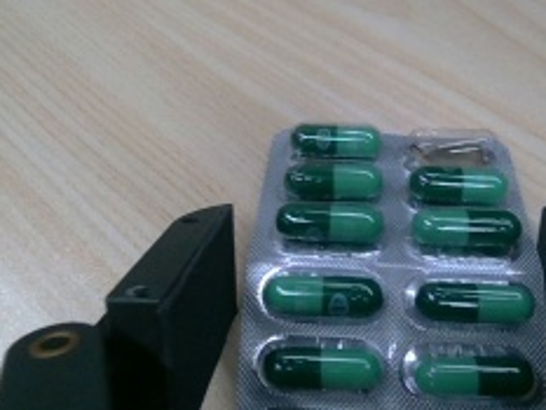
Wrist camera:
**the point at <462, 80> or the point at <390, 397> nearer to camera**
The point at <390, 397>

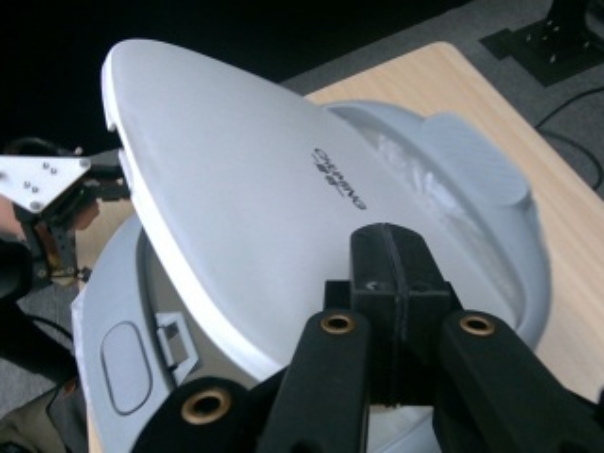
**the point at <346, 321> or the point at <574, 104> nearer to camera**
The point at <346, 321>

